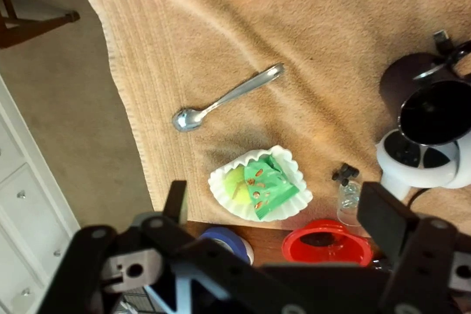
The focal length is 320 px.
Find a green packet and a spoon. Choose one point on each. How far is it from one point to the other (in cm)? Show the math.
Green packet: pixel (274, 191), depth: about 50.6 cm
Spoon: pixel (237, 91), depth: about 48.2 cm
Difference in the image plane: about 16.5 cm
Depth difference = 50.6 - 48.2 = 2.4 cm
Total distance = sqrt(difference in the image plane^2 + depth difference^2) = sqrt(16.5^2 + 2.4^2) = 16.7 cm
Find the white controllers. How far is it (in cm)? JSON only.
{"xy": [417, 176], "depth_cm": 39.0}
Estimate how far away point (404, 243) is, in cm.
12.3
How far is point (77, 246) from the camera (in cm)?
10.0
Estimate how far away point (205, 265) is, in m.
0.086
